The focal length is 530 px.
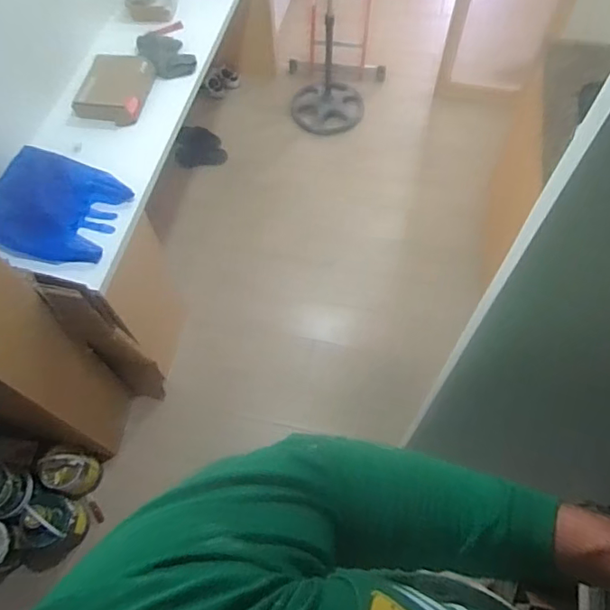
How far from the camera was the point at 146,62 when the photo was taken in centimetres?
176.6

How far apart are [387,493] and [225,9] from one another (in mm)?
1973

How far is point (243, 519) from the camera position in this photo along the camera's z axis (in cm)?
32.5

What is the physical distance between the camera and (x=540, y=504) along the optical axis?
1.210ft

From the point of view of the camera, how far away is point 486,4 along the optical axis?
7.394 feet

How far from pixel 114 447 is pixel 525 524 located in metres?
1.671

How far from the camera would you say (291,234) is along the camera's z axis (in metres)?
2.701

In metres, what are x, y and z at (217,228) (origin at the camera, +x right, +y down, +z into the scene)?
(-0.432, -0.379, 2.583)

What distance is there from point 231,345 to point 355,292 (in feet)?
1.905

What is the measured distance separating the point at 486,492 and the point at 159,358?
6.031 feet

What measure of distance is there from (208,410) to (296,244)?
98.0 cm

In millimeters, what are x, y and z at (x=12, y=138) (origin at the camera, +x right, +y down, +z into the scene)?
(-971, -553, 1706)

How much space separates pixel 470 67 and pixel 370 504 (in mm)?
2478

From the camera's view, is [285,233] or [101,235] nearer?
[101,235]

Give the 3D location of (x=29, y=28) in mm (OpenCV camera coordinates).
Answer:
(-878, -881, 1628)

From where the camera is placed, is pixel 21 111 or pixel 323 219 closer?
pixel 21 111

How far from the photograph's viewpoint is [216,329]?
2.220 meters

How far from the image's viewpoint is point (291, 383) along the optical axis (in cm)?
215.9

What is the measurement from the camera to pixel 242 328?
227.3cm

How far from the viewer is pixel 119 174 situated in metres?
1.648

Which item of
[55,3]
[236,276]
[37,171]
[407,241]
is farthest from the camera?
[407,241]

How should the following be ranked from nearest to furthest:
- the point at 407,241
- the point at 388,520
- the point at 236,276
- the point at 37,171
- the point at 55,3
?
the point at 388,520 → the point at 37,171 → the point at 55,3 → the point at 236,276 → the point at 407,241
